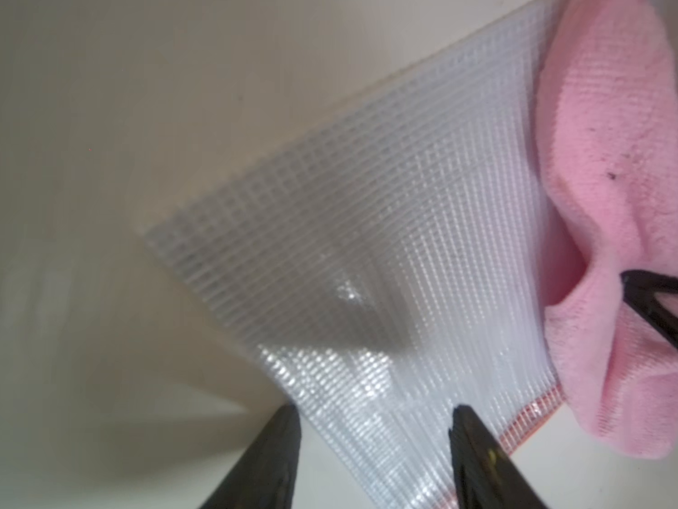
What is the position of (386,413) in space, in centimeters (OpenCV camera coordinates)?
(1.8, 5.5, 11.4)

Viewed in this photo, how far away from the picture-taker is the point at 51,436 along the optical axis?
0.08 m

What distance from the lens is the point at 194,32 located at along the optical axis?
0.199ft

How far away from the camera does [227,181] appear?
0.07 metres

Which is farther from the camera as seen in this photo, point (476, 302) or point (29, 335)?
point (476, 302)

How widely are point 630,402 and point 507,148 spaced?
0.16m

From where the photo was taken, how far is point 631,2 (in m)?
0.08

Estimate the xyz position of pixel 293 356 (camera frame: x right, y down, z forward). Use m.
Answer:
(-0.013, 0.028, 0.092)

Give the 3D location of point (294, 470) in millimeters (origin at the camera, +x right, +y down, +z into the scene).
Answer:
(-13, 60, 95)

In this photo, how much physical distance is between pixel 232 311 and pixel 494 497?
71 mm

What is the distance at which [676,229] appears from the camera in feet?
0.34

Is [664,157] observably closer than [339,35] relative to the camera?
No

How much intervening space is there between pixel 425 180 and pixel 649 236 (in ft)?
0.34

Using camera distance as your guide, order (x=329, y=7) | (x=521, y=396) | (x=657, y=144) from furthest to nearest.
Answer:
(x=521, y=396), (x=657, y=144), (x=329, y=7)

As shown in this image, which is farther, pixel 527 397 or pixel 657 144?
pixel 527 397

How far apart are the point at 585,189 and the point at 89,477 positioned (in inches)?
6.43

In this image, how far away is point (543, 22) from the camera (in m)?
0.08

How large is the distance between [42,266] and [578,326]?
0.539 ft

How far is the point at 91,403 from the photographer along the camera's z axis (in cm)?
7.8

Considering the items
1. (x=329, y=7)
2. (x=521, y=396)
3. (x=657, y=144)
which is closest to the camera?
(x=329, y=7)

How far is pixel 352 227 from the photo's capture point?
0.09 m

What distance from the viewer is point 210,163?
0.226 feet

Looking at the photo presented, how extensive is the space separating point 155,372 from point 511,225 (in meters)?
0.11
